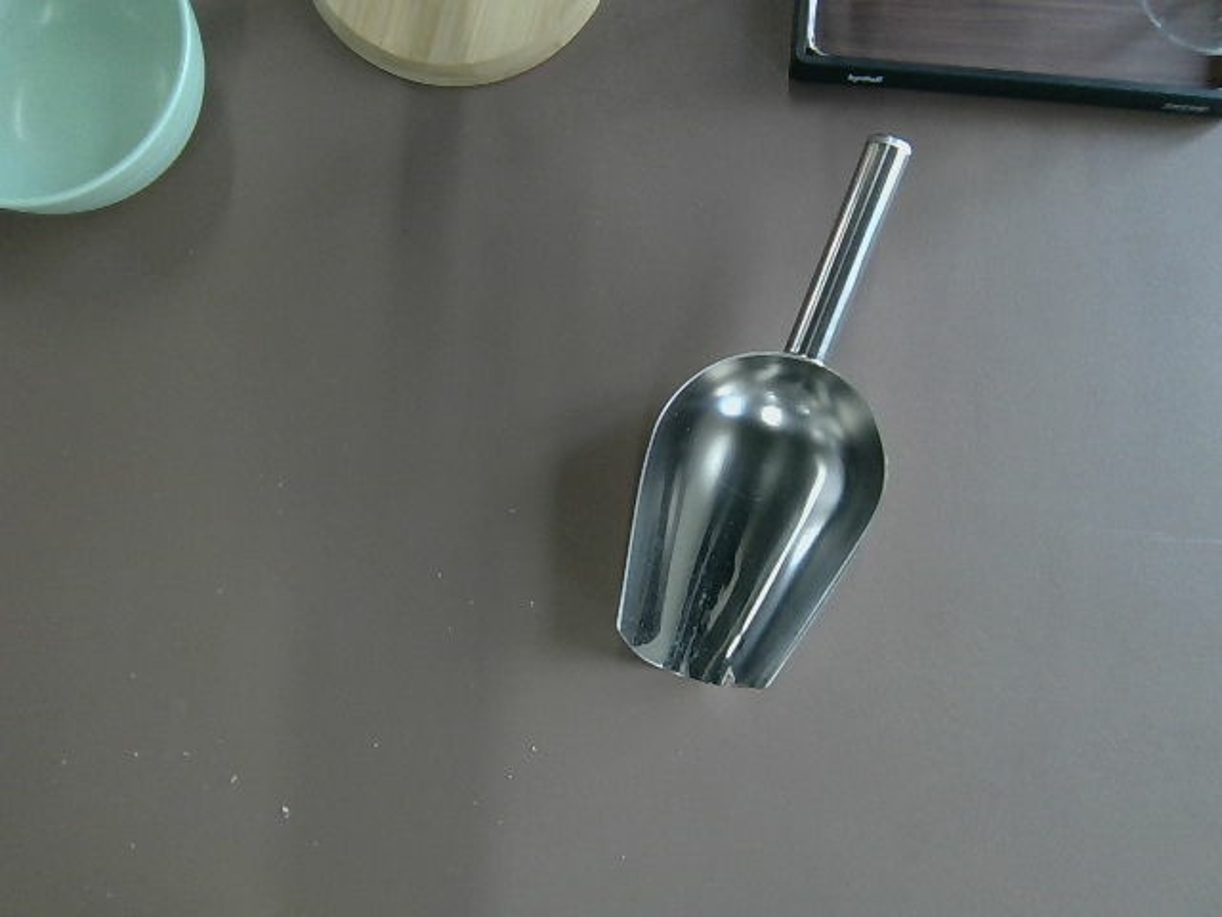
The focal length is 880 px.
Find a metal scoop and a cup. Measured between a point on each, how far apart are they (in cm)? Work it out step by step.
Metal scoop: pixel (760, 478), depth ≈ 37.2 cm
Cup: pixel (100, 75), depth ≈ 39.7 cm
Difference across the image ≈ 34.5 cm
Depth difference = 39.7 - 37.2 = 2.5 cm
Total distance = √(difference across the image² + depth difference²) = √(34.5² + 2.5²) = 34.6 cm
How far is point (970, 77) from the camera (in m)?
0.393
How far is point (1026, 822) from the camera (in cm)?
38.5
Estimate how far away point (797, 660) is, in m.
0.390
